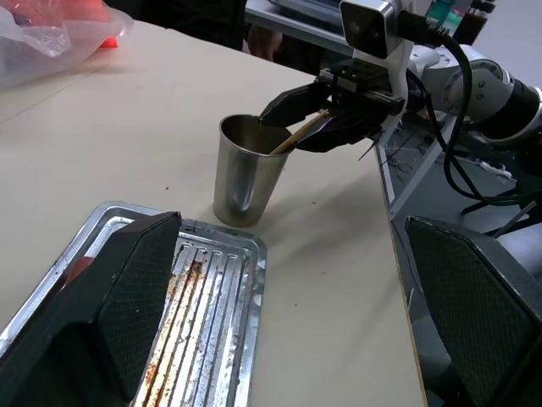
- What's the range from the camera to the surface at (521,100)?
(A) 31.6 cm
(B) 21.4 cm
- (A) 31.6 cm
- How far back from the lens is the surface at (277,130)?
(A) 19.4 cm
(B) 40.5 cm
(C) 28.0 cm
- (C) 28.0 cm
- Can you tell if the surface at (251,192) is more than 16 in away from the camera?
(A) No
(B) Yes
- (A) No
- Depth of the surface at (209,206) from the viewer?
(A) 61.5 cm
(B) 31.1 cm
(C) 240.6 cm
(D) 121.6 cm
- (B) 31.1 cm
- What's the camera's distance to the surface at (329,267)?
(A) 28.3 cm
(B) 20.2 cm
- (A) 28.3 cm
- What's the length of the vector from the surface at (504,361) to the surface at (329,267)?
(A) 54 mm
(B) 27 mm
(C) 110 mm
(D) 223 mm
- (D) 223 mm
